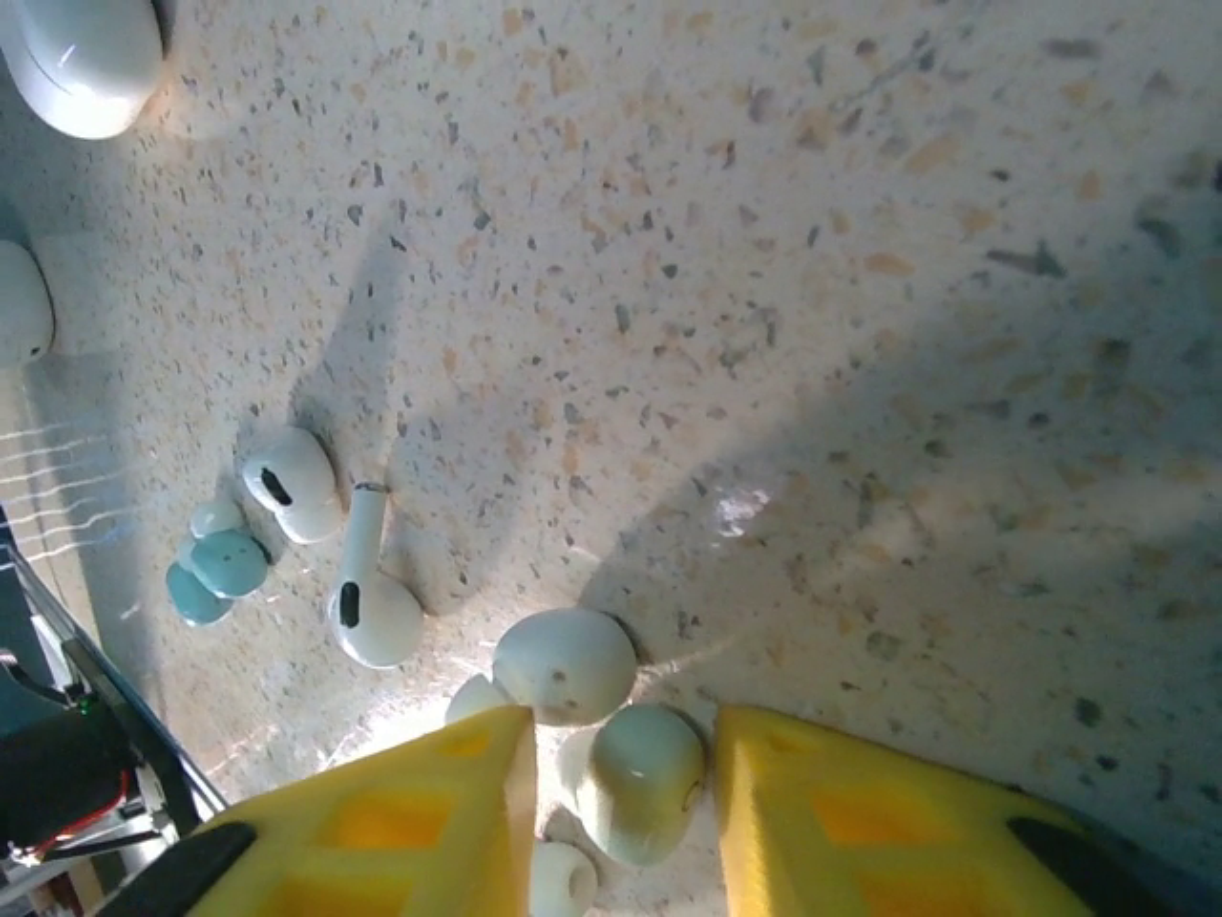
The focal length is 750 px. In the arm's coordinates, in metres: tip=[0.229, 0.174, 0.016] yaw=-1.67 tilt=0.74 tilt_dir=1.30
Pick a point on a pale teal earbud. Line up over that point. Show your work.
Pale teal earbud: pixel (642, 780)
Where the gripper would land: (624, 743)
Offset right in the picture ≈ 0.004 m
Offset up in the picture ≈ -0.003 m
Picture right, in the arm's axes = (cos(yaw), sin(yaw)) = (cos(-1.67), sin(-1.67)) = (-0.099, -0.995)
Picture up, in the arm's axes = (-sin(yaw), cos(yaw)) = (0.995, -0.099)
Move = offset right × picture right + offset up × picture up = 0.004 × (-0.099, -0.995) + (-0.003) × (0.995, -0.099) = (-0.003, -0.004) m
New position = tip + move = (0.229, 0.174) + (-0.003, -0.004) = (0.226, 0.170) m
Distance to move = √((-0.003)² + (-0.004)²) = 0.005 m
Lined up to begin with (within 0.02 m)? 0.005 < 0.02, so yes
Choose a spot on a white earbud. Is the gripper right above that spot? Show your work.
White earbud: pixel (564, 663)
Where the gripper would land: (624, 743)
Offset right in the picture ≈ -0.009 m
Offset up in the picture ≈ 0.008 m
Picture right, in the arm's axes = (cos(yaw), sin(yaw)) = (cos(-1.67), sin(-1.67)) = (-0.099, -0.995)
Picture up, in the arm's axes = (-sin(yaw), cos(yaw)) = (0.995, -0.099)
Move = offset right × picture right + offset up × picture up = -0.009 × (-0.099, -0.995) + 0.008 × (0.995, -0.099) = (0.009, 0.008) m
New position = tip + move = (0.229, 0.174) + (0.009, 0.008) = (0.238, 0.182) m
Distance to move = √(0.009² + 0.008²) = 0.012 m
Lined up (within 0.02 m)? 0.012 < 0.02, so yes
